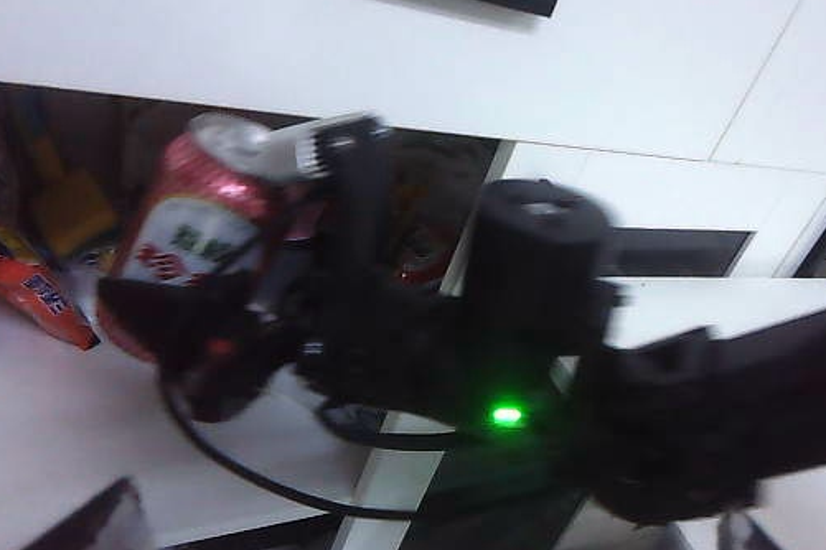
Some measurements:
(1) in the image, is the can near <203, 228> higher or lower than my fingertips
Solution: higher
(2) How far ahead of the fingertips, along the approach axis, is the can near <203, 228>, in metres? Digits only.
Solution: 0.21
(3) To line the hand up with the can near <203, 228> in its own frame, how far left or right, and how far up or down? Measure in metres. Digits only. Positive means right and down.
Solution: [-0.12, 0.08]
